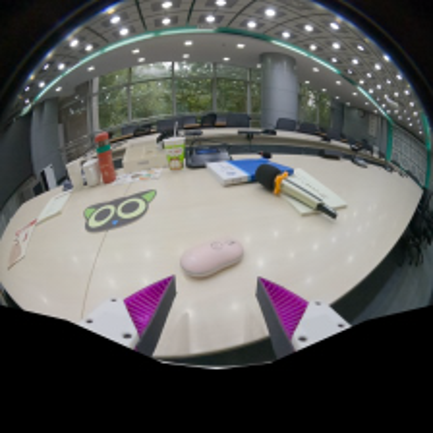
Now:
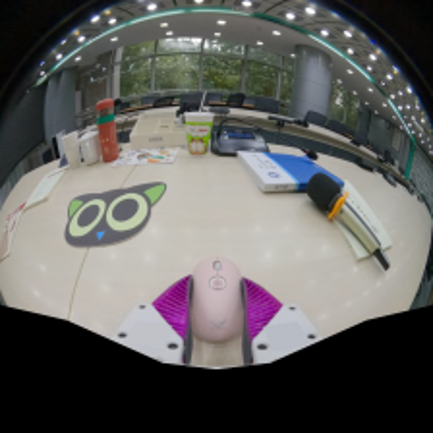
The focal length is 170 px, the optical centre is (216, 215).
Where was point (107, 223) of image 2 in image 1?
[118, 216]
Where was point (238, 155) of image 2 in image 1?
[207, 166]
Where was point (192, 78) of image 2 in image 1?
[166, 103]
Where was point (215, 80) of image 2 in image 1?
[189, 102]
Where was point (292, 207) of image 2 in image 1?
[246, 192]
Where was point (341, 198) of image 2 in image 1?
[279, 176]
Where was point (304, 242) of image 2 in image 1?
[253, 209]
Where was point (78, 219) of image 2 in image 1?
[95, 217]
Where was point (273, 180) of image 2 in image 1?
[230, 176]
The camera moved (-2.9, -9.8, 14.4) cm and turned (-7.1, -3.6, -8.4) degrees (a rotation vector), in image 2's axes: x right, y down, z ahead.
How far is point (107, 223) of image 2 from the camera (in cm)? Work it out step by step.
Match in image 1: (118, 216)
Lens distortion: too large to triangulate
Estimated depth ≈ 25.9 cm
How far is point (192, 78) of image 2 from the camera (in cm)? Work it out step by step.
Match in image 1: (166, 103)
Lens distortion: too large to triangulate
Estimated depth ≈ 361.7 cm
